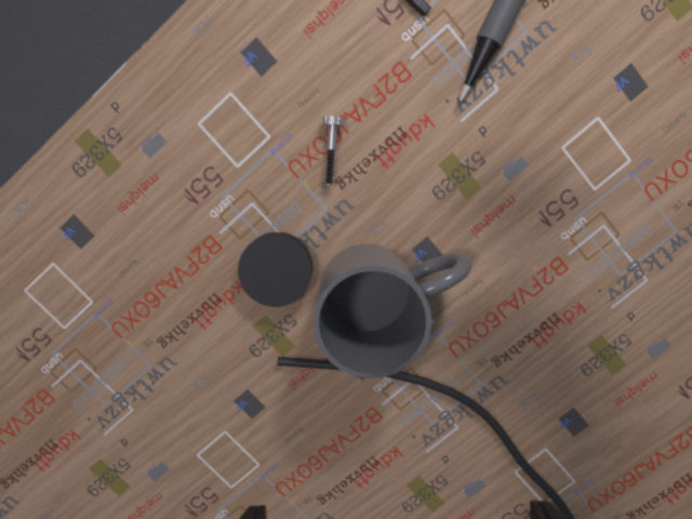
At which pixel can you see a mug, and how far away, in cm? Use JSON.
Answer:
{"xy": [378, 308], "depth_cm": 35.1}

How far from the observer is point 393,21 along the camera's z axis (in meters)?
0.318

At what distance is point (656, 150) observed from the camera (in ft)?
1.099

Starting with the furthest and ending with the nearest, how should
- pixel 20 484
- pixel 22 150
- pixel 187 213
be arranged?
1. pixel 22 150
2. pixel 20 484
3. pixel 187 213

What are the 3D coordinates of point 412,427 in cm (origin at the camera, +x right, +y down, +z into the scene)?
(5.2, 13.1, 37.4)

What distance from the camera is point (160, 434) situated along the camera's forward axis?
0.374 metres

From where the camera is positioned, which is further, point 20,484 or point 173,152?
point 20,484

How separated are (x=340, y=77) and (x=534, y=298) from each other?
0.211m

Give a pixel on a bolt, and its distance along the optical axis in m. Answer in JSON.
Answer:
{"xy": [331, 143], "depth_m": 0.323}

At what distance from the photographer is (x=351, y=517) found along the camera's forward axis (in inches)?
15.33

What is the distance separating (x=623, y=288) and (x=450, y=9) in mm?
232

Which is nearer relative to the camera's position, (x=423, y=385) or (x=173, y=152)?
(x=173, y=152)

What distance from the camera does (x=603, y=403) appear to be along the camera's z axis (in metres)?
0.372

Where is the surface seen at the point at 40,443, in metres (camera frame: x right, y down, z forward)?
(-0.238, 0.143, 0.375)

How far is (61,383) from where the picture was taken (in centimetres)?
36.5

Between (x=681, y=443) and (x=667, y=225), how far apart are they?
0.176m

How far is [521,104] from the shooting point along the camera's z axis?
328 millimetres

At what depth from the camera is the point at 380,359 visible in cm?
30.2

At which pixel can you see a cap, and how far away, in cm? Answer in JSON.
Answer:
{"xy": [276, 269], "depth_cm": 33.2}

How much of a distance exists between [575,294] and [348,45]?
0.239 m
